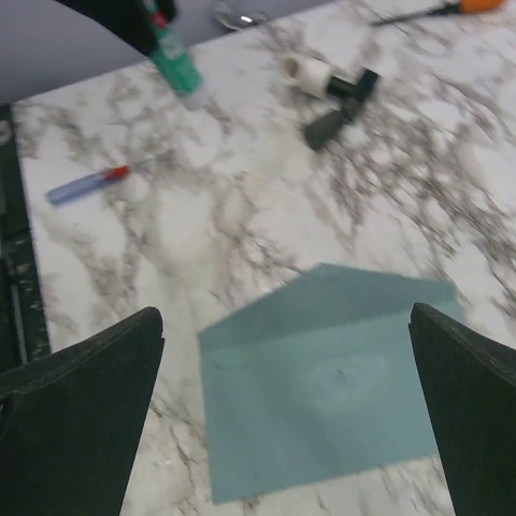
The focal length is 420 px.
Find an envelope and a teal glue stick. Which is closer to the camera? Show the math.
Envelope: pixel (314, 398), depth ≈ 32.5 cm
Teal glue stick: pixel (171, 58), depth ≈ 22.2 cm
Comparison: 22.2 < 32.5
Closer: teal glue stick
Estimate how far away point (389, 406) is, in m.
0.32
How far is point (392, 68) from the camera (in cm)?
52.2
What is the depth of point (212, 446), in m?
0.31
